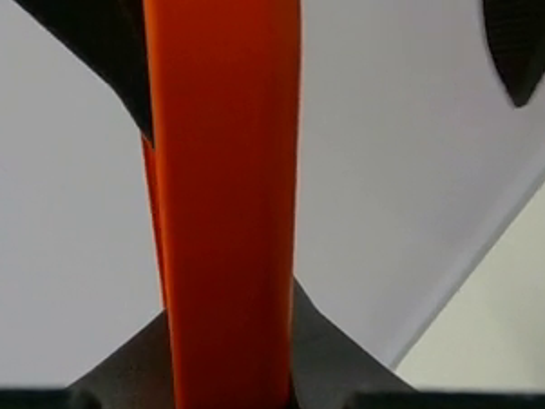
So how far away from us is pixel (267, 82) in this picture?
a) 9.9 cm
b) 6.1 cm
-> b
Please estimate how far pixel (515, 384) lies from pixel (55, 223).
a) 20.7 cm
b) 61.2 cm
c) 35.6 cm
d) 105.3 cm
-> c
Find the depth of pixel (515, 384).
a) 46.8 cm
b) 76.0 cm
-> a
Quick one: depth of pixel (250, 350)?
a) 4.2 cm
b) 7.3 cm
-> b
What is the distance between the camera and pixel (283, 102)?
a) 6.2 cm
b) 9.5 cm
-> a
Pixel (279, 120) is how far from the camera?
a) 4.3 cm
b) 6.3 cm
-> b
